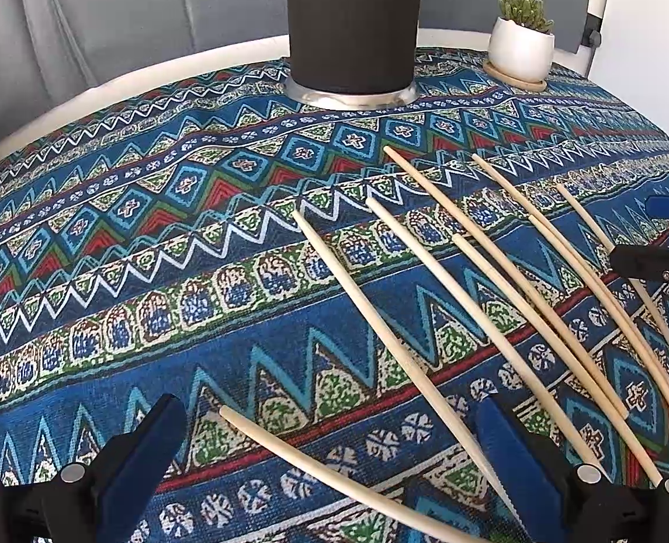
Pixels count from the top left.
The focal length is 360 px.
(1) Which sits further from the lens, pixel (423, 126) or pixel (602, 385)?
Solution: Pixel (423, 126)
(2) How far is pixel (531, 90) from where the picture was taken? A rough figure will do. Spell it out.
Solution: Thirty-three centimetres
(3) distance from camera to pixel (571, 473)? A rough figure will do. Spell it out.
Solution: Six centimetres
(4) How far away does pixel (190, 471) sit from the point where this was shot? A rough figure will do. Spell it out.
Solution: Ten centimetres
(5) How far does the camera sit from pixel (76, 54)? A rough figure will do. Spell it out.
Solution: Thirty-one centimetres
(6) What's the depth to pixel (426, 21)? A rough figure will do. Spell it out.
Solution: Forty-six centimetres
